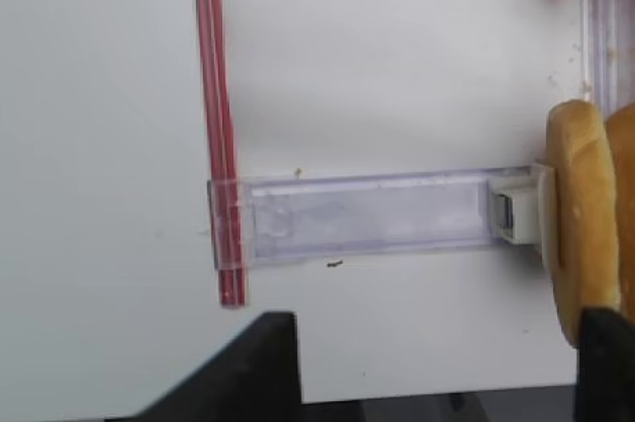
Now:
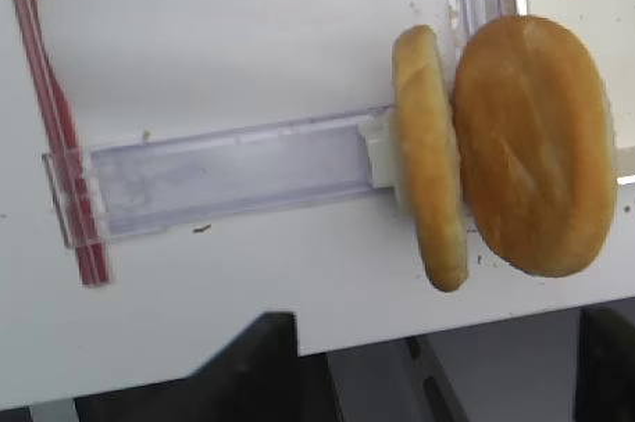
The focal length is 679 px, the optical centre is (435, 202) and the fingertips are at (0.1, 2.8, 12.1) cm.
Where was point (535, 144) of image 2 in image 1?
out of view
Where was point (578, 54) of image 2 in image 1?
out of view
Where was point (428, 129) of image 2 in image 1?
[600, 198]
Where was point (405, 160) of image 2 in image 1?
[567, 223]
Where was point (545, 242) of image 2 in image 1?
out of view
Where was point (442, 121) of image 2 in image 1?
[612, 192]
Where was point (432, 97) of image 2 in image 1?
[605, 169]
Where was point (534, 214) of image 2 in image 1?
out of view
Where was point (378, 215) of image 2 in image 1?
[501, 268]
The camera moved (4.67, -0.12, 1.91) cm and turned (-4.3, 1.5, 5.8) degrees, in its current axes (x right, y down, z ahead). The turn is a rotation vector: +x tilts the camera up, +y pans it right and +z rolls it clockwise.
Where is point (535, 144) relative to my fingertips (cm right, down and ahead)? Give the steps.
Match in image 1: out of view, so can't triangulate
Depth ≈ 22.0 cm
Right of the camera = (x − centre x) × depth / focal length = (535 − 435) × 22.0 / 679 = 3.2 cm
Down from the camera = (y − centre y) × depth / focal length = (144 − 202) × 22.0 / 679 = -1.9 cm
From the fingertips = (right, down, depth) − fingertips = (3.2, -1.9, 22.0) − (0.1, 2.8, 12.1) = (3.1, -4.7, 9.9) cm
Between the fingers? no
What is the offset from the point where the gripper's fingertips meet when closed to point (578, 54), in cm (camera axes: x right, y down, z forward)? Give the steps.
Match in image 1: out of view, so can't triangulate
Depth ≈ 20.6 cm
Right of the camera = (x − centre x) × depth / focal length = (578 − 435) × 20.6 / 679 = 4.3 cm
Down from the camera = (y − centre y) × depth / focal length = (54 − 202) × 20.6 / 679 = -4.5 cm
From the fingertips = (right, down, depth) − fingertips = (4.3, -4.5, 20.6) − (0.1, 2.8, 12.1) = (4.2, -7.3, 8.5) cm
Between the fingers? no
